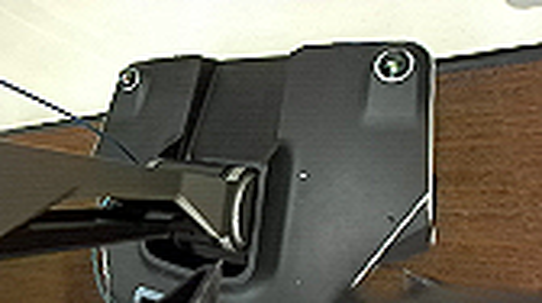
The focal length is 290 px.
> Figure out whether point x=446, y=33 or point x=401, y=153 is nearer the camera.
Point x=401, y=153.
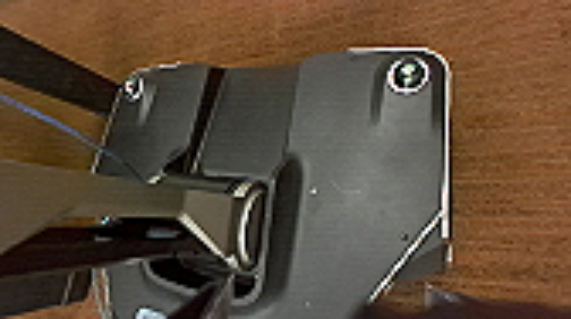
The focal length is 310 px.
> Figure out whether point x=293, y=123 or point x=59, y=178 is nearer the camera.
Point x=59, y=178.
